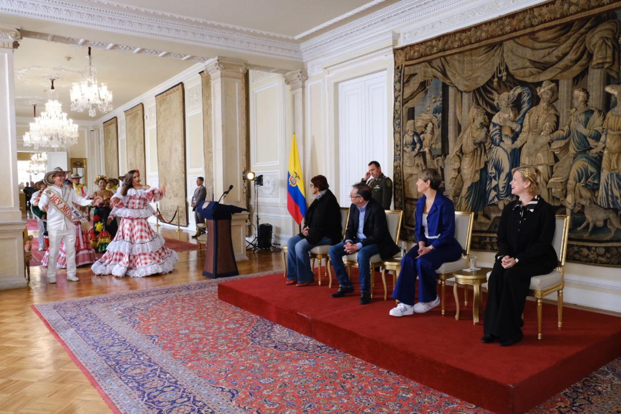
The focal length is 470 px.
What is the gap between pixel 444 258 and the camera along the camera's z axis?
14.0ft

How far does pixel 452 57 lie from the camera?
568 cm

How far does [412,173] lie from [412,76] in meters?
1.28

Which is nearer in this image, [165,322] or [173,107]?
[165,322]

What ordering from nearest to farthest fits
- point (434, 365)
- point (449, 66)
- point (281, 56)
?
point (434, 365)
point (449, 66)
point (281, 56)

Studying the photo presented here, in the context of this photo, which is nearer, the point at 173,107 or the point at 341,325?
the point at 341,325

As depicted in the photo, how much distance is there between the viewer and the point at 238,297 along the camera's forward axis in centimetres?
511

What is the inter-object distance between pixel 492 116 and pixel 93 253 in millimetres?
6541

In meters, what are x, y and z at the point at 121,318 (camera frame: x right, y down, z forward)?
(-1.88, 1.11, 4.70)

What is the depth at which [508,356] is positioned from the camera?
309cm

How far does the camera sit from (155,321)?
4582 mm

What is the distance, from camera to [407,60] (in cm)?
630

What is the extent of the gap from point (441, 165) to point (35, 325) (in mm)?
4729

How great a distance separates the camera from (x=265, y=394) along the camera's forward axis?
2979mm

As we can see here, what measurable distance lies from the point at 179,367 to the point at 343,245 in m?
2.10

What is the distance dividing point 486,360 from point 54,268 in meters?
5.74

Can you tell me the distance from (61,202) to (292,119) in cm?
408

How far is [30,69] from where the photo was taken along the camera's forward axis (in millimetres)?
10656

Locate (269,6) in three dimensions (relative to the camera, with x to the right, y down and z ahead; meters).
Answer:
(-0.55, -2.73, 6.42)

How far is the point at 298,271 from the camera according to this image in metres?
5.29

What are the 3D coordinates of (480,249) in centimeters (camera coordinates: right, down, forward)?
(195, 49, 541)

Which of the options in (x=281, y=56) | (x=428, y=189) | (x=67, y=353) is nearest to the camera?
(x=67, y=353)

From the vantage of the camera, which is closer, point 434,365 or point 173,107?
point 434,365
